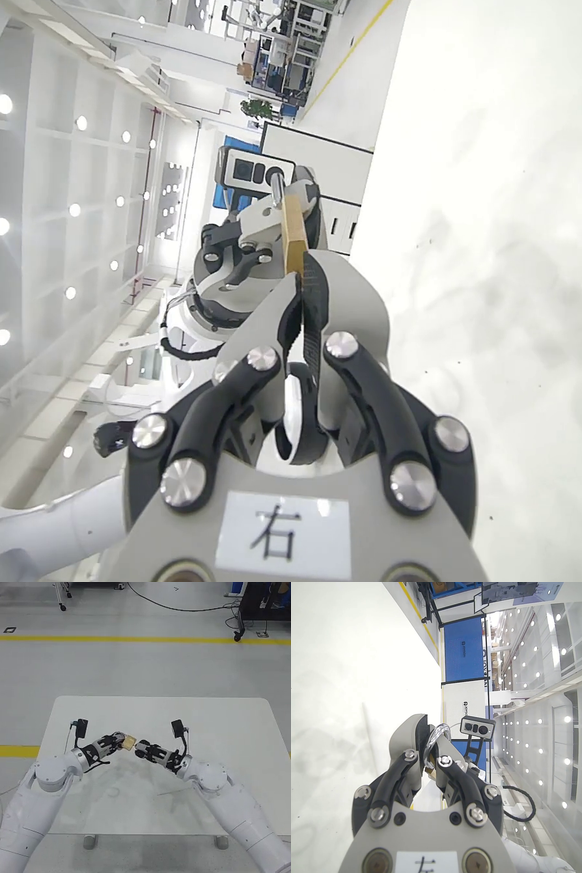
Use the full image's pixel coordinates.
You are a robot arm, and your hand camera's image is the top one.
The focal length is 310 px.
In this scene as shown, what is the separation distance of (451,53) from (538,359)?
0.32 meters

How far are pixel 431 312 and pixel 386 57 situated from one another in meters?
2.96

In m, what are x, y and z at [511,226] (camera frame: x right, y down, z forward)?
(0.160, -0.047, 0.217)

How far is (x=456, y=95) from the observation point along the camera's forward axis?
29.3cm

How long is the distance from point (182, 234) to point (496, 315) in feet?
21.37

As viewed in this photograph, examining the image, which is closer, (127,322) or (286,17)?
(286,17)

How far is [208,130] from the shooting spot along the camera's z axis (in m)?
5.83

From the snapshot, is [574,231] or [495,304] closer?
[574,231]

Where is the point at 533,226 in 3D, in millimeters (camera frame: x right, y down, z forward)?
(163, -43, 199)

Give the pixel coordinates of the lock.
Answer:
(290,237)

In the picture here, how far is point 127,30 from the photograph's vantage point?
155.35 inches

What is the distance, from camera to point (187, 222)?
242.93 inches

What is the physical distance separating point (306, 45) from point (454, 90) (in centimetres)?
604.1

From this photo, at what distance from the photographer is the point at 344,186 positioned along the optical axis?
6.714 ft

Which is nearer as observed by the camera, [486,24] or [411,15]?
[486,24]

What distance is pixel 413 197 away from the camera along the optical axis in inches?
13.87

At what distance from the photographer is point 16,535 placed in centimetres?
37.2

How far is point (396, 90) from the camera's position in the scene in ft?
1.39
